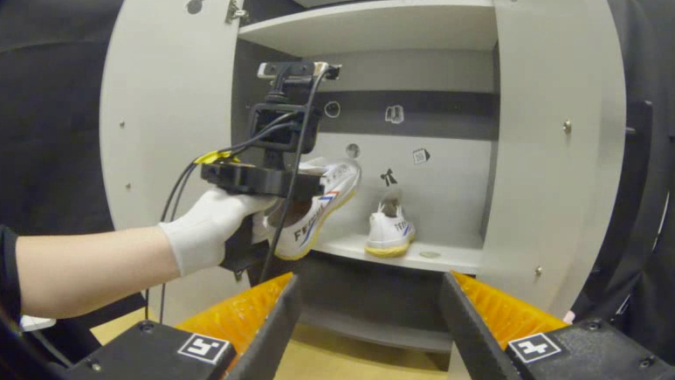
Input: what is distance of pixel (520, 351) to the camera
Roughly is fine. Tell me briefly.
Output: About 6 cm.
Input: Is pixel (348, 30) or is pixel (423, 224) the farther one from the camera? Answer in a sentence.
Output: I think pixel (423, 224).
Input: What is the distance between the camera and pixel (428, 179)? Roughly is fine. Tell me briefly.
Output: Estimated at 65 cm.
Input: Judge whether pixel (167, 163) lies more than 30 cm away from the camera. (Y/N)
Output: Y.
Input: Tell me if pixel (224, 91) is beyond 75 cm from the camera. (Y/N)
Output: N.
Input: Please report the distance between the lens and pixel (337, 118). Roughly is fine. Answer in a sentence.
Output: It's roughly 71 cm from the lens.
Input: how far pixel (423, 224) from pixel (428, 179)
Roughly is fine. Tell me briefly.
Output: Just about 13 cm.
